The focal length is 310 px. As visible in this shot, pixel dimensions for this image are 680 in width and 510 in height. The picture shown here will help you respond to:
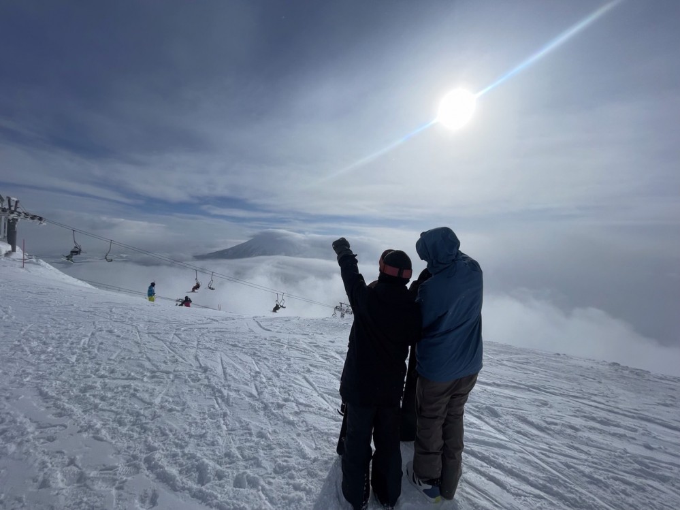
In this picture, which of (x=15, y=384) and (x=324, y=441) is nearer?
(x=324, y=441)

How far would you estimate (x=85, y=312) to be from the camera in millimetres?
8787

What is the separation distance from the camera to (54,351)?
559cm

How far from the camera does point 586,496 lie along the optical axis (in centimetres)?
299

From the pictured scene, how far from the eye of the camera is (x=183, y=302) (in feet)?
69.6

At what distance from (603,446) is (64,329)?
10.2m

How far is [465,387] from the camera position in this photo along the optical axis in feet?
8.62

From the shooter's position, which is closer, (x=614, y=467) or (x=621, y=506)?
(x=621, y=506)

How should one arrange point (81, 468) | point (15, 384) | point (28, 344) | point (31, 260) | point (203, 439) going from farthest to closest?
point (31, 260), point (28, 344), point (15, 384), point (203, 439), point (81, 468)

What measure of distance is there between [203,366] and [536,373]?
6921mm

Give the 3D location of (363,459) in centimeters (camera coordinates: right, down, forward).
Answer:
(20, 174, 259)

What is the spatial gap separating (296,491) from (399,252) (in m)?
2.36

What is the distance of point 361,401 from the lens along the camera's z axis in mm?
2506

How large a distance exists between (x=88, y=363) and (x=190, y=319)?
4.21 meters

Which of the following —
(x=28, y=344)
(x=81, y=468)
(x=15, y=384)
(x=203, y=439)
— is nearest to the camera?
(x=81, y=468)

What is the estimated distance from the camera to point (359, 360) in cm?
257

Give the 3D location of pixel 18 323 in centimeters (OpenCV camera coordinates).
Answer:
(-756, 162, 721)

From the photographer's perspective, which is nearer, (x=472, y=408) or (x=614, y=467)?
(x=614, y=467)

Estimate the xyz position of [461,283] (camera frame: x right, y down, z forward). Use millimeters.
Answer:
(985, 237, 2456)

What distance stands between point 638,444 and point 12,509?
6.65m

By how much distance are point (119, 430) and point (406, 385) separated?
10.7 feet

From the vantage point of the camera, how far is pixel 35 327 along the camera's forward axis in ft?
22.7

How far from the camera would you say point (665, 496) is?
3.07m
